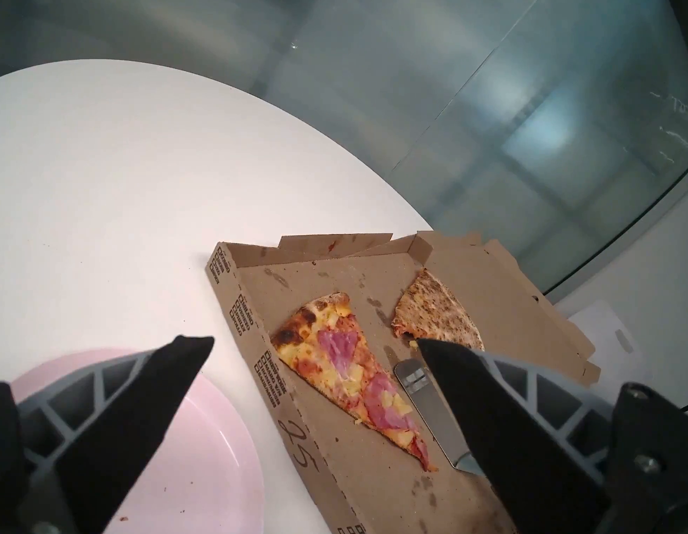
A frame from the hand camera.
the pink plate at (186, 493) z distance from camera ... 8 inches.
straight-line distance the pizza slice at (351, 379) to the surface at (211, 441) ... 6 inches.
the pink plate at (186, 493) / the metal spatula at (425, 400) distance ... 11 inches.
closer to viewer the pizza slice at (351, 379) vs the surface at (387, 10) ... The pizza slice at (351, 379).
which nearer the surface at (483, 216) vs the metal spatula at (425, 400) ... The metal spatula at (425, 400).
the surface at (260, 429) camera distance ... 11 inches.
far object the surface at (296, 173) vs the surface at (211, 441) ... The surface at (296, 173).
